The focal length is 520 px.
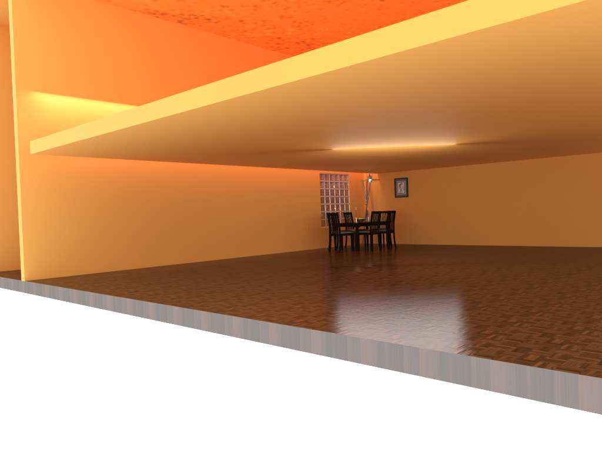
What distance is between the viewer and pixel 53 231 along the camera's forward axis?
7514 millimetres

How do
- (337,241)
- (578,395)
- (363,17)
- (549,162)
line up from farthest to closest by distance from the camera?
1. (337,241)
2. (549,162)
3. (363,17)
4. (578,395)

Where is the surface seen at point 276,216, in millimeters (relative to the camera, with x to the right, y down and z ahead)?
(-517, -176, 10783)

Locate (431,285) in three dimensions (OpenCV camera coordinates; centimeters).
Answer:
(136, 63, 543)

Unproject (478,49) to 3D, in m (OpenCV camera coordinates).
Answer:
(1.03, -1.02, 3.02)

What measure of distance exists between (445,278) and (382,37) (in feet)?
11.7

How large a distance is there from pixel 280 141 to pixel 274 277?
172cm

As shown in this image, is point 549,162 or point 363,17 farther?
point 549,162

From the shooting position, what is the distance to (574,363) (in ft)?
8.55

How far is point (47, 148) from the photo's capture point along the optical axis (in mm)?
6517

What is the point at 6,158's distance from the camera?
351 inches

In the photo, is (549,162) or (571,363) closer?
(571,363)

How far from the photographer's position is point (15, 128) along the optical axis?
7236 mm

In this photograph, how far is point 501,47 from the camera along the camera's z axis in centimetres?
301

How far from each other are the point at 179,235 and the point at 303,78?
19.8 ft

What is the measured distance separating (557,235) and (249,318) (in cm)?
799

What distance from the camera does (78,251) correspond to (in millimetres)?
7781

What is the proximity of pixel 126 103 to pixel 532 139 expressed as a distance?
6.16 m

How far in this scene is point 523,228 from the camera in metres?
10.4

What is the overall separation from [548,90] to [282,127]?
2550 millimetres

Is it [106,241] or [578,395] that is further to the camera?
[106,241]

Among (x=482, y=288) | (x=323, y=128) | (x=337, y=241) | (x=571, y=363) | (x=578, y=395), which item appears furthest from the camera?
(x=337, y=241)

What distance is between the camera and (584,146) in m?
8.31
